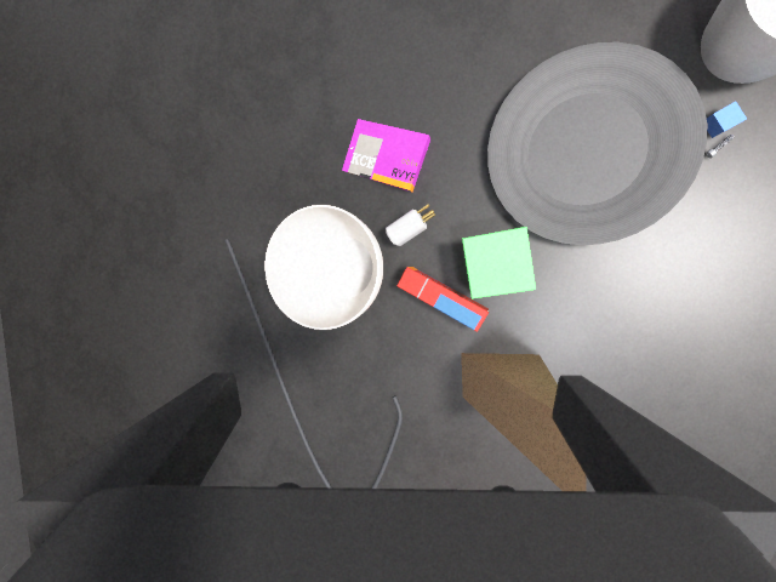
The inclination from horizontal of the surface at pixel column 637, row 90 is 21 degrees.
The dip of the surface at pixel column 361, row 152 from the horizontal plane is 9 degrees.
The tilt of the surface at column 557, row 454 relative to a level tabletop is 66 degrees.
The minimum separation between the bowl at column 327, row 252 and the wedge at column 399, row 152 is 6.0 cm.
